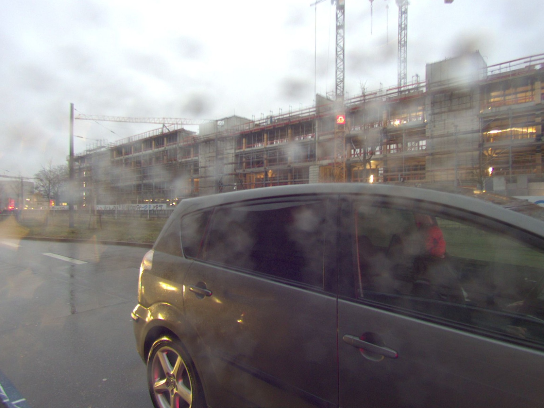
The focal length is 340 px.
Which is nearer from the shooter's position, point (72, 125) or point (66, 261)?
point (66, 261)

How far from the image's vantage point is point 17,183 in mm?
36047

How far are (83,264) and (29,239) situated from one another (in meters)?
8.65

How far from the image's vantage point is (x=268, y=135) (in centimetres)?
6364

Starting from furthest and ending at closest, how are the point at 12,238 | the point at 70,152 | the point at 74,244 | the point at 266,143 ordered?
the point at 266,143 > the point at 70,152 > the point at 12,238 > the point at 74,244

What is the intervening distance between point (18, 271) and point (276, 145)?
52.5 meters

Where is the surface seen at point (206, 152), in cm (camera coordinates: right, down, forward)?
(-1381, -1066, 7108)

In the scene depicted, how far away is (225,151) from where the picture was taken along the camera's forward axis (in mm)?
67005

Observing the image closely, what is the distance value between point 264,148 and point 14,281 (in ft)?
181

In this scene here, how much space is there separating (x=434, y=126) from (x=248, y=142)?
3609 cm

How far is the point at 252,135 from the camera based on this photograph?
62.7 m

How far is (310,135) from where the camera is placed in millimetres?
65782

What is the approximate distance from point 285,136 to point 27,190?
4160 centimetres

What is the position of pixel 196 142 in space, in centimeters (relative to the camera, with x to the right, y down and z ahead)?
(-1646, -1306, 7326)

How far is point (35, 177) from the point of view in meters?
28.8

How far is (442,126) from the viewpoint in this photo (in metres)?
42.0

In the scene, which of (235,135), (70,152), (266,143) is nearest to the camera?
(70,152)

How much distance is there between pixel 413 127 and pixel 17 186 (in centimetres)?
4730

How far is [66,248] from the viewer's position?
39.6 feet

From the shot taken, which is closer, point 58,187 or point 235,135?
point 58,187

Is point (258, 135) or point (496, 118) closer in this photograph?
point (496, 118)

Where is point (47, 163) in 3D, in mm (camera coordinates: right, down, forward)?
(-19979, -3544, 29415)

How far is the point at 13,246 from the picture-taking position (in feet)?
42.5
